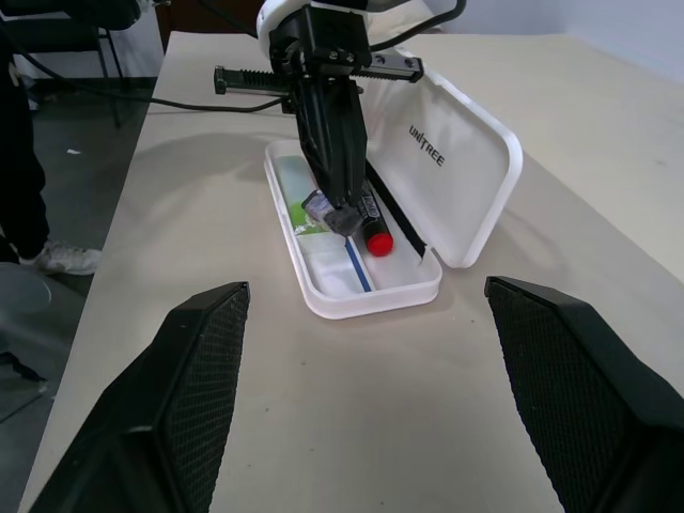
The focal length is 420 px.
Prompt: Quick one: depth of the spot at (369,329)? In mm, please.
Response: 240 mm

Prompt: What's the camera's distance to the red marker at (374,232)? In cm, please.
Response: 27.9 cm

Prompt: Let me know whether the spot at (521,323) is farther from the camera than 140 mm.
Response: nope

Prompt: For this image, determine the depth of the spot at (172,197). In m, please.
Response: 0.325 m

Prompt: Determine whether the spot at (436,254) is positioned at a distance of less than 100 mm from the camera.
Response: nope

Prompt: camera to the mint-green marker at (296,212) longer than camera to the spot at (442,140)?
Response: yep

